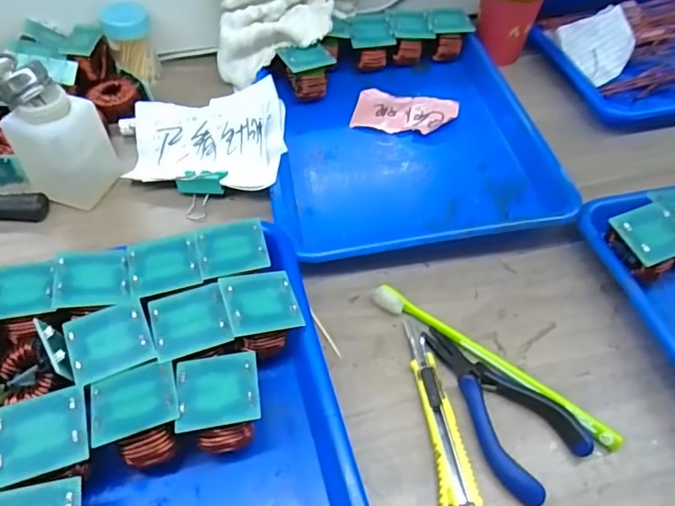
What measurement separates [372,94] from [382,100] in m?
0.01

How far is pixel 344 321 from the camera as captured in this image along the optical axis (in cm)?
39.5

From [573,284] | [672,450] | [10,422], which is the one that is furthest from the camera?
[573,284]

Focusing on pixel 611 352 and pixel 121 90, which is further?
pixel 121 90

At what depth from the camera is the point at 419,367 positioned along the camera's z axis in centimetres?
36.2

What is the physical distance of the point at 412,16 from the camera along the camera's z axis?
0.59 meters

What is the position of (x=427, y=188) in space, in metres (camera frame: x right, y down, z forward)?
(0.082, -0.059, 0.481)

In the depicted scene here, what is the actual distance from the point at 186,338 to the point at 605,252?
317 millimetres

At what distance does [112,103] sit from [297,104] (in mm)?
181

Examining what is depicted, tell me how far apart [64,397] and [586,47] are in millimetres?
591

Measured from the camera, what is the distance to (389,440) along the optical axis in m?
0.34

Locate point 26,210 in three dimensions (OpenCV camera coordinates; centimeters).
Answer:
(-25.8, -3.6, 44.2)

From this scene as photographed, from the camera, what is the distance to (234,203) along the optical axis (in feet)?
1.55

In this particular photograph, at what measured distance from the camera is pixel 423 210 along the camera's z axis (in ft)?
1.51

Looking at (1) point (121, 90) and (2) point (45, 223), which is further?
(1) point (121, 90)

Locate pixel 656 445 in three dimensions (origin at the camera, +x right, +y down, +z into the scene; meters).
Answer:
(0.212, 0.128, 0.347)

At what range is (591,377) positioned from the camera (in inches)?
14.61

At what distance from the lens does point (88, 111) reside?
42.7 cm

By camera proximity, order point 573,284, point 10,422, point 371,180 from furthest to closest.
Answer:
point 371,180 > point 573,284 > point 10,422

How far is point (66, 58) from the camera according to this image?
0.52 metres

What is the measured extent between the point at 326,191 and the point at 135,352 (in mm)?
221

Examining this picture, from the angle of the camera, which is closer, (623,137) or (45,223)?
(45,223)

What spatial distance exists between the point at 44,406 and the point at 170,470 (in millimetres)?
82
